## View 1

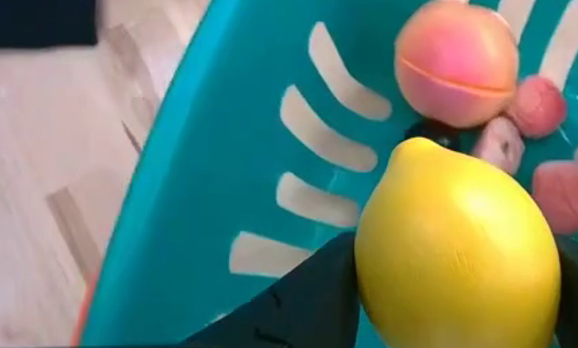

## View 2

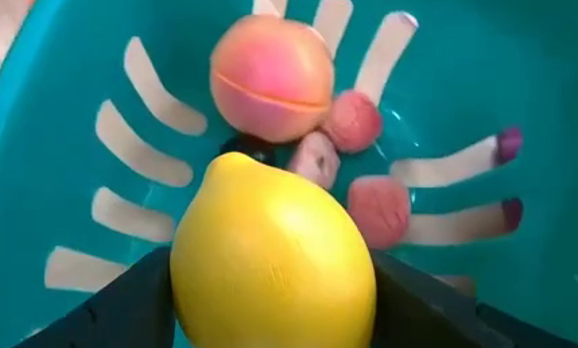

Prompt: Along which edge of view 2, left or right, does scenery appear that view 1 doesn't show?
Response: right

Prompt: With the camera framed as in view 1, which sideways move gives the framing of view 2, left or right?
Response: right

